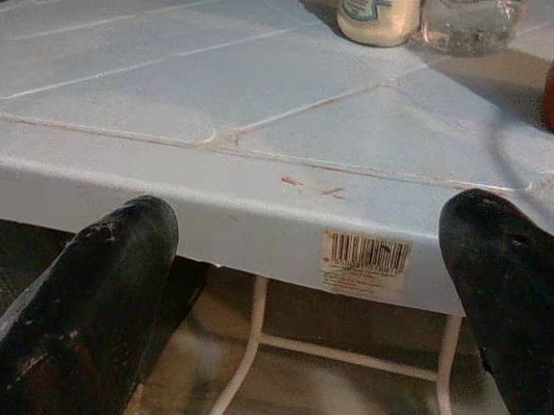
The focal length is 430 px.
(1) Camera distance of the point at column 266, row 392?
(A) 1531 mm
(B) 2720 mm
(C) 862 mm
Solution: C
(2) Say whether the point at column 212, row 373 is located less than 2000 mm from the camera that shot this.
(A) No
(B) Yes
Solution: B
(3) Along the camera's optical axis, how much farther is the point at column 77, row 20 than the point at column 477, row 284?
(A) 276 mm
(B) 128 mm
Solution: A
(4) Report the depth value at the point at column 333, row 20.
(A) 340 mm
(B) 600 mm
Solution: A
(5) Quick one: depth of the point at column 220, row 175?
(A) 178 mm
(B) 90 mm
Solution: A
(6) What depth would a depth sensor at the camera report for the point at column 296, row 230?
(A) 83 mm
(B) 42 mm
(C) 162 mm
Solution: C
